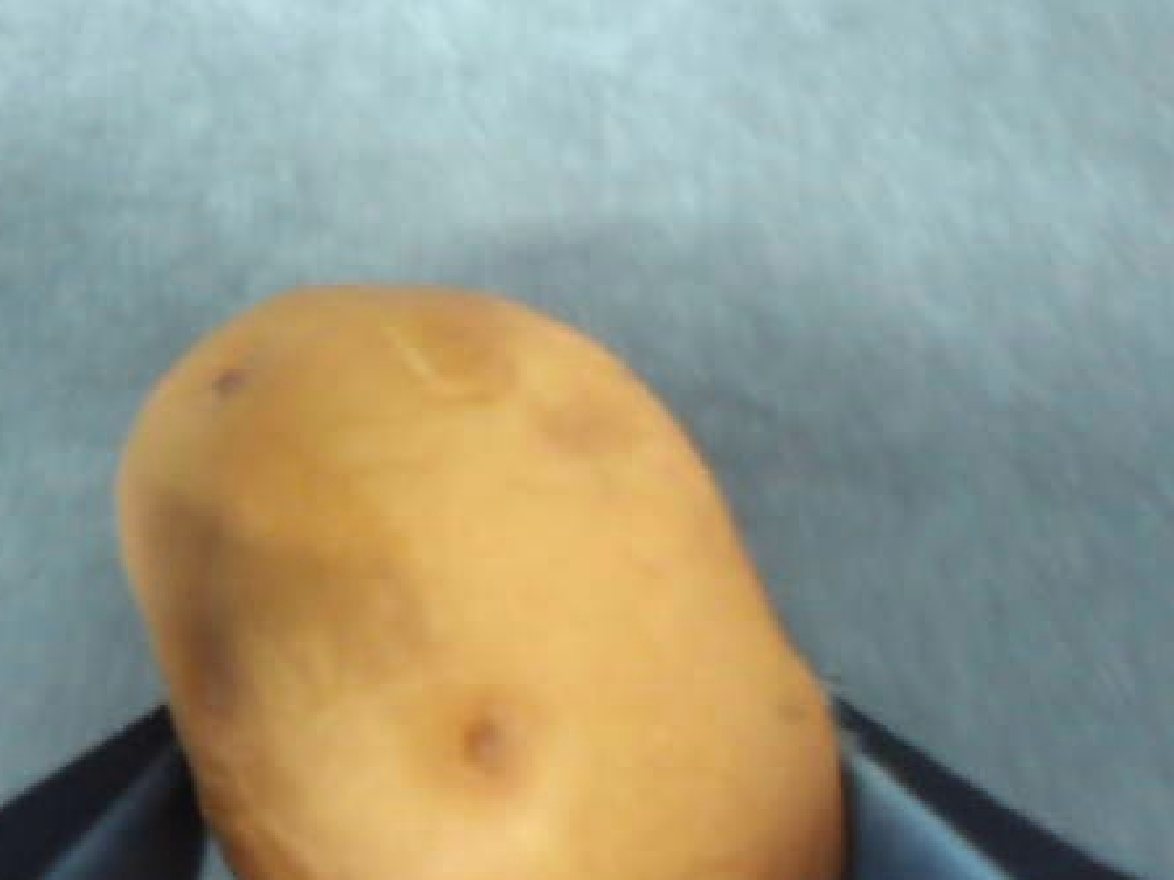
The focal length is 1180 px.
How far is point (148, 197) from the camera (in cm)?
17.3
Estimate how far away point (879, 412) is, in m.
0.16
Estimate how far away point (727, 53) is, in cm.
18.0
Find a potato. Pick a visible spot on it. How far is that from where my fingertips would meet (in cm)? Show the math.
Where the fingertips would meet: pixel (525, 719), depth: about 13.4 cm
Potato: pixel (501, 718), depth: about 8.7 cm
Ahead = object depth - fingertip depth = 8.7 - 13.4 = -4.7 cm
Right of the fingertips: about -0.2 cm
Down from the fingertips: about -0.9 cm
Total distance = sqrt(ahead^2 + right^2 + down^2) = sqrt((-4.7)^2 + (-0.2)^2 + (-0.9)^2) = 4.8 cm
